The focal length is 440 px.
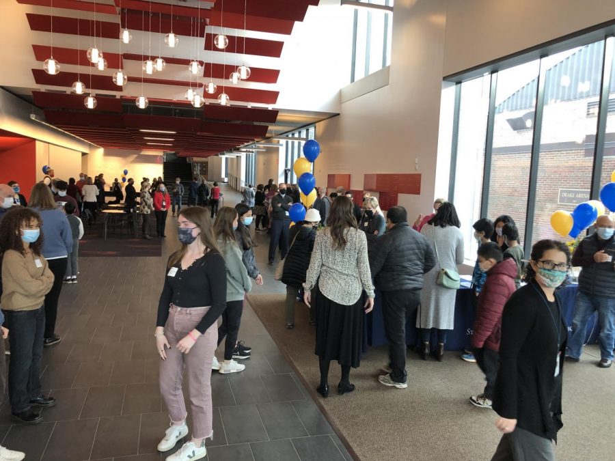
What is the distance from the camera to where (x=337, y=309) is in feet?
10.9

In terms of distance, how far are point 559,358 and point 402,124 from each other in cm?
758

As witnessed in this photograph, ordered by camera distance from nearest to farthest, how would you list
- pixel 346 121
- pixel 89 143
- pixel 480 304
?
pixel 480 304 → pixel 346 121 → pixel 89 143

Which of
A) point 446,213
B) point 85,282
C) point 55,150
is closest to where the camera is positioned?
point 446,213

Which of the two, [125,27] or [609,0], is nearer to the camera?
[609,0]

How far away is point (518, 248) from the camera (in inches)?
160

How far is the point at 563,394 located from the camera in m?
3.73

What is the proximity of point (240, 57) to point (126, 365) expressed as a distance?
31.7 feet

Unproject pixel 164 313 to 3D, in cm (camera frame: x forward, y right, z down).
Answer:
(253, -82, 48)

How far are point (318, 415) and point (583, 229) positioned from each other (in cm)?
390

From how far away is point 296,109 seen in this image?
480 inches

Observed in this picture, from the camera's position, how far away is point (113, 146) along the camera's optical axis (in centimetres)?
2244

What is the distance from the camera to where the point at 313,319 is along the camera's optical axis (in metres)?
5.23

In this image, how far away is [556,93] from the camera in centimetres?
587

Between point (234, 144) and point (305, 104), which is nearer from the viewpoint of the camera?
point (305, 104)

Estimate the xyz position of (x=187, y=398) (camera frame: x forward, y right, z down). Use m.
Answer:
(3.42, -0.93, 1.31)

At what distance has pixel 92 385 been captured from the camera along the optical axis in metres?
3.55

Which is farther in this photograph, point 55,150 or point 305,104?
point 55,150

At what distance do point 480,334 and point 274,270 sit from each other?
5.56 meters

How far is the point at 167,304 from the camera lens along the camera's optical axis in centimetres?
253

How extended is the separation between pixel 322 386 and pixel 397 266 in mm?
1140

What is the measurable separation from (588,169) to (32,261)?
232 inches

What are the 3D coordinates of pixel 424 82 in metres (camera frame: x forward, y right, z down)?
(8.18, 2.16, -2.75)
